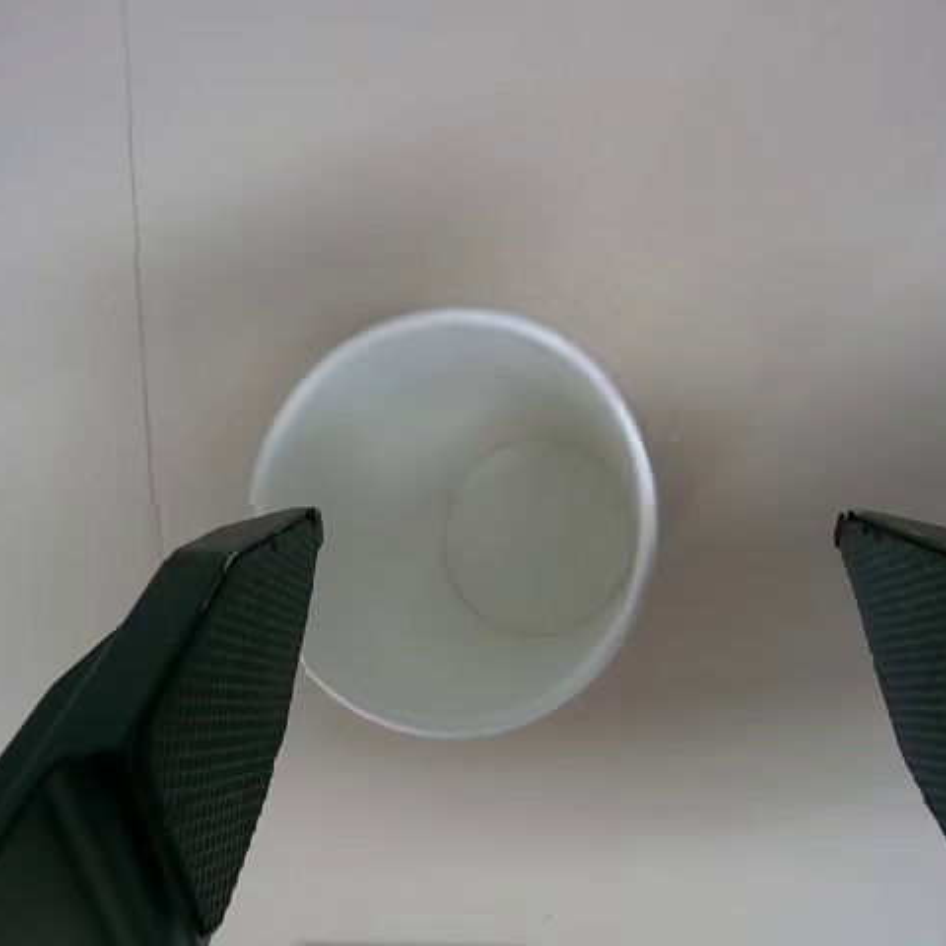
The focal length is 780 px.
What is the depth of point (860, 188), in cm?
20.1
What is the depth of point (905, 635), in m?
0.09
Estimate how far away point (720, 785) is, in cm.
18.1
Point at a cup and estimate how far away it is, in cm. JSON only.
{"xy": [466, 452], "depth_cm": 20.2}
